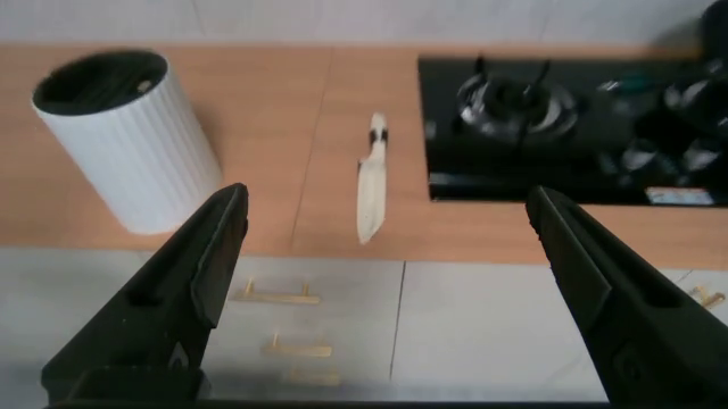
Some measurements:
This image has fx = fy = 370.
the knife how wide 0.043 metres.
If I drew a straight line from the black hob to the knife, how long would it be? 0.376 metres.
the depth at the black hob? 0.649 metres.
